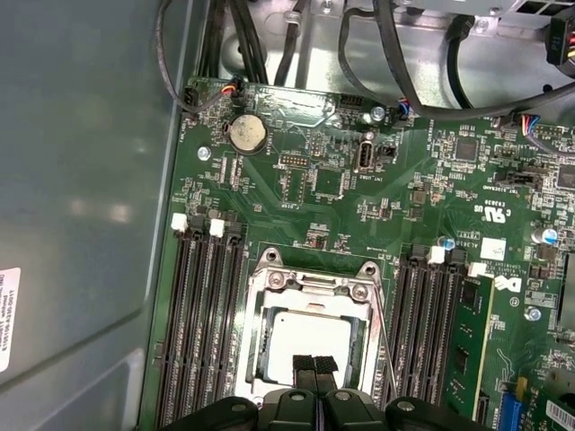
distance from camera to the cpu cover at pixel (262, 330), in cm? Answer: 19.9 cm
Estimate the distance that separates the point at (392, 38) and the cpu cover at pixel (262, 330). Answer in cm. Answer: 15.6 cm
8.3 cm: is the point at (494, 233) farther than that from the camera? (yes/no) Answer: Yes
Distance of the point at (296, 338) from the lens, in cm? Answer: 19.3 cm
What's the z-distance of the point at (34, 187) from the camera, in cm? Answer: 10.3 cm
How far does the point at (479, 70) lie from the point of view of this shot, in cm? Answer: 20.8 cm
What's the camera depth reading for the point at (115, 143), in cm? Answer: 14.5 cm
